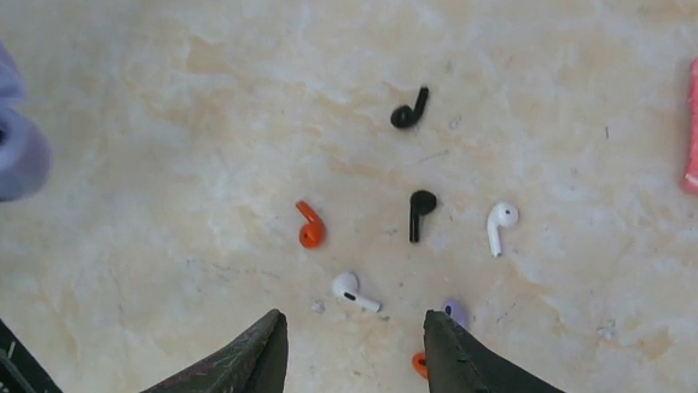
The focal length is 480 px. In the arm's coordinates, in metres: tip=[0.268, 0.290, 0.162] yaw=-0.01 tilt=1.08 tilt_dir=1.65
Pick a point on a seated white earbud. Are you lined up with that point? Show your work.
Seated white earbud: pixel (504, 214)
Going straight down, the gripper lands at: (402, 334)
Offset right in the image ≈ 0.061 m
Offset up in the image ≈ 0.069 m
Image right, in the arm's axes = (cos(yaw), sin(yaw)) = (cos(-0.01), sin(-0.01)) = (1.000, -0.010)
Image up, in the arm's axes = (-sin(yaw), cos(yaw)) = (0.010, 1.000)
Move = offset right · image right + offset up · image up = 0.061 · (1.000, -0.010) + 0.069 · (0.010, 1.000) = (0.062, 0.068) m
Target = tip + move = (0.268, 0.290) + (0.062, 0.068) = (0.330, 0.358) m
Distance to move = √(0.062² + 0.068²) = 0.092 m
Lined up (within 0.02 m)? 0.092 ≥ 0.02, so no
